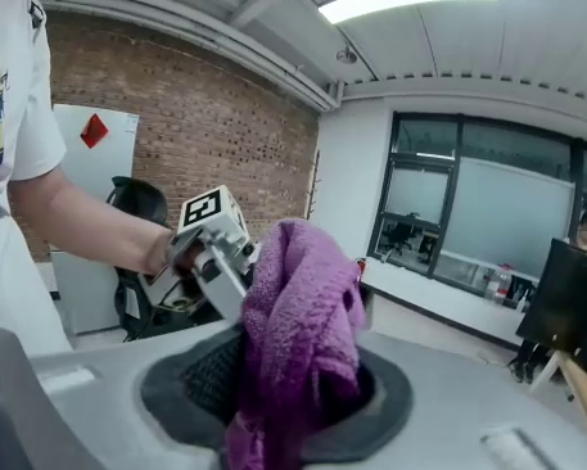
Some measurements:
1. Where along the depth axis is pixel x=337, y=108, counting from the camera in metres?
2.60
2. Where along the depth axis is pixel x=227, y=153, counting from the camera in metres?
1.91
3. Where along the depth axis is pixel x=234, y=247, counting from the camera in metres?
0.23
